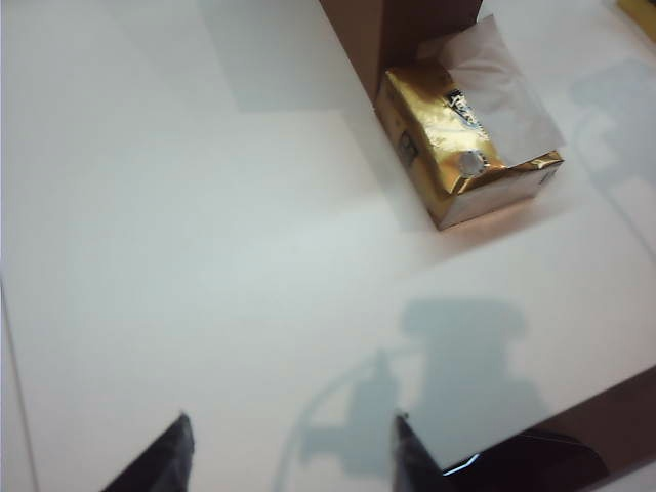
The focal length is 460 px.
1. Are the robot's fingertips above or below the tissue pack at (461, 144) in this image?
below
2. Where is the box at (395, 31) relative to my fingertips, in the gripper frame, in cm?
right: 5.2 cm, up: 5.0 cm and forward: 34.3 cm
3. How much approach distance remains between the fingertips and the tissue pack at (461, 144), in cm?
29.4 cm
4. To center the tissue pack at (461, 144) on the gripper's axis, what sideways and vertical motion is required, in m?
right: 0.104 m and down: 0.026 m
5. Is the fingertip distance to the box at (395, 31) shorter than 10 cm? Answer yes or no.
no
